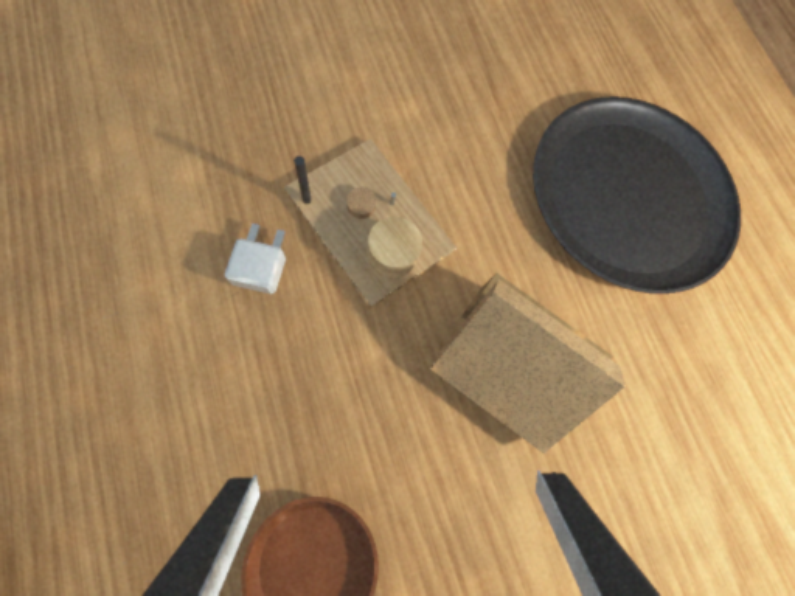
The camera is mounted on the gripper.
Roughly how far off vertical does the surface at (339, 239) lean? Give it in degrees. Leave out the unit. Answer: 90
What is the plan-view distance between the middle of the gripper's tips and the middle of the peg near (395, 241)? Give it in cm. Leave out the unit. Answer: 15
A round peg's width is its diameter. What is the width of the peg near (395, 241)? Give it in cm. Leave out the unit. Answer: 4
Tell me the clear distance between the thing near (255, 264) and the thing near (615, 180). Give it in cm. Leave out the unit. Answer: 23
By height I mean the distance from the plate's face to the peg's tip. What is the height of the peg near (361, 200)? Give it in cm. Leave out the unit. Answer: 1
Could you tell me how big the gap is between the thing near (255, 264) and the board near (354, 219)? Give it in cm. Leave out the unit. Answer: 2
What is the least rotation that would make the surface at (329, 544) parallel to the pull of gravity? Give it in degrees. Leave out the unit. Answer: 90
